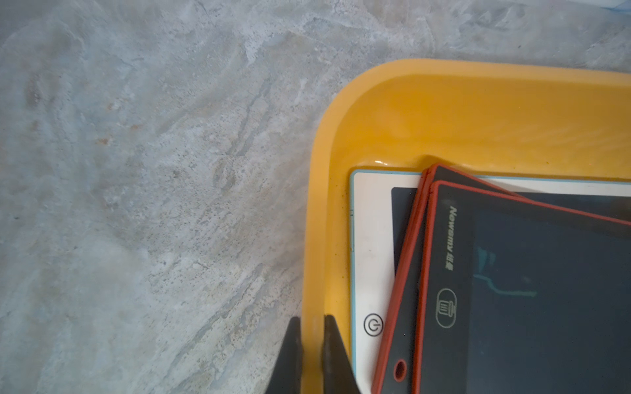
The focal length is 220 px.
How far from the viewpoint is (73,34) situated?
18.4 cm

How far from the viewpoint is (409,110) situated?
0.12 m

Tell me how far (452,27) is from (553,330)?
227 mm

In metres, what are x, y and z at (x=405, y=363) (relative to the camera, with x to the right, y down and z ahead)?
(0.052, 0.086, 0.123)

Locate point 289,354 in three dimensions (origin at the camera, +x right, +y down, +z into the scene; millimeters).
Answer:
(-7, 47, 71)

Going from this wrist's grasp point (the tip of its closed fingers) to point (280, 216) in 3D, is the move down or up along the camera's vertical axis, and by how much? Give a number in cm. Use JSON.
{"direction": "up", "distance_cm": 3.8}

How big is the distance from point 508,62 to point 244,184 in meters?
0.25

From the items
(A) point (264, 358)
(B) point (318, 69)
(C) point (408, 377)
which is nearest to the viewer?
(C) point (408, 377)

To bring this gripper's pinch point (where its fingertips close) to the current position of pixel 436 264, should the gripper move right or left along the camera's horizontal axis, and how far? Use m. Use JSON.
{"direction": "right", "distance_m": 0.073}

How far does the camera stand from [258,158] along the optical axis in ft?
0.56

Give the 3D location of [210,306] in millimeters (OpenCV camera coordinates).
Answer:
(-71, 71, 155)

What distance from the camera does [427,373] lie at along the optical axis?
120 millimetres

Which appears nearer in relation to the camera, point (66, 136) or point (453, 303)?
point (453, 303)

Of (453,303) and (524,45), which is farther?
(524,45)

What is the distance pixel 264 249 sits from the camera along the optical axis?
16.2 cm

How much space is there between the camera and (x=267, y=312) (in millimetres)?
155

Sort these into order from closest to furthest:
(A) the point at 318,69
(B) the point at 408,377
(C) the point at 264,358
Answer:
(B) the point at 408,377 < (C) the point at 264,358 < (A) the point at 318,69

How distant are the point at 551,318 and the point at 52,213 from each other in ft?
1.11

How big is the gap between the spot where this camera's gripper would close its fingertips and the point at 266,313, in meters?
0.07

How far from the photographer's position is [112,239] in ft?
0.52

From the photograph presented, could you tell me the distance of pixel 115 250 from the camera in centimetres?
15.8

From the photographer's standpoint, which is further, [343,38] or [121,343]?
[343,38]

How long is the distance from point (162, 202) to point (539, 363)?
0.859ft

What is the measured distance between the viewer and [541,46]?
0.20 metres

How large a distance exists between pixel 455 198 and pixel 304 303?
0.12 meters

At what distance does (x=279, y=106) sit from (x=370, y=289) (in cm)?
14.4

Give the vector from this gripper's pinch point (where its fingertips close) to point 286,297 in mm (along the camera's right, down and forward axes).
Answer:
(-19, 16, 62)
